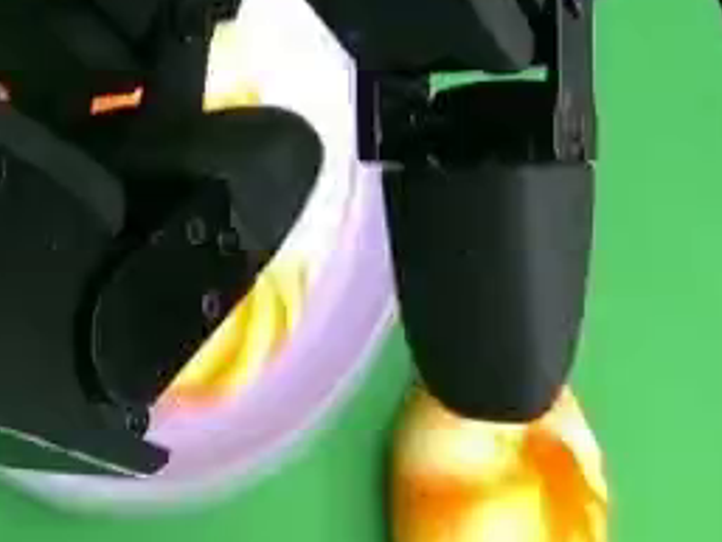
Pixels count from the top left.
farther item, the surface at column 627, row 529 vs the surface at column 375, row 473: the surface at column 627, row 529
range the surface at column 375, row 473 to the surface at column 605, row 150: 20.9 cm
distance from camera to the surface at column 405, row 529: 38.1 cm
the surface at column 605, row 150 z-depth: 51.4 cm
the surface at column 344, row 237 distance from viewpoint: 35.9 cm
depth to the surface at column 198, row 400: 31.0 cm
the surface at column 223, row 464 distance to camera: 30.5 cm
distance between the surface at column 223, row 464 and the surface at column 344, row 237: 8.8 cm
